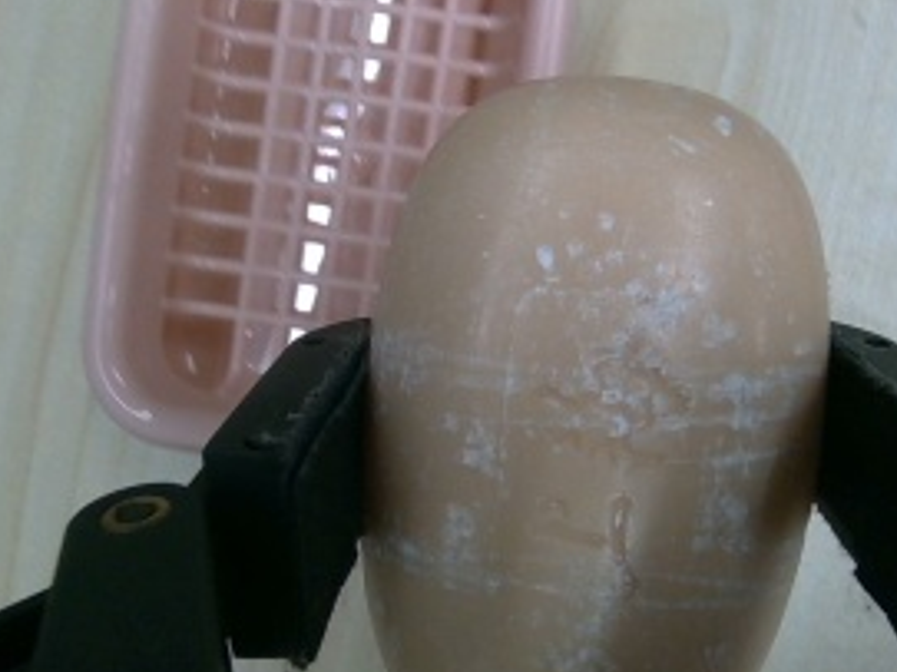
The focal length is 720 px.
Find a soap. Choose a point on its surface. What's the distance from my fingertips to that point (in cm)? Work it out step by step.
Where the fingertips would meet: pixel (584, 372), depth: about 11.4 cm
Soap: pixel (604, 316), depth: about 7.3 cm
Forward = object depth - fingertip depth = 7.3 - 11.4 = -4.1 cm
Right of the fingertips: about -0.1 cm
Down from the fingertips: about -0.8 cm
Total distance = sqrt(forward^2 + right^2 + down^2) = sqrt((-4.1)^2 + (-0.1)^2 + (-0.8)^2) = 4.2 cm
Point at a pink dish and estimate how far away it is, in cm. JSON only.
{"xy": [319, 38], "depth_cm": 15.2}
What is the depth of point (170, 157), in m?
0.145
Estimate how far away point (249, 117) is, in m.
0.152
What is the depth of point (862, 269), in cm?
16.5
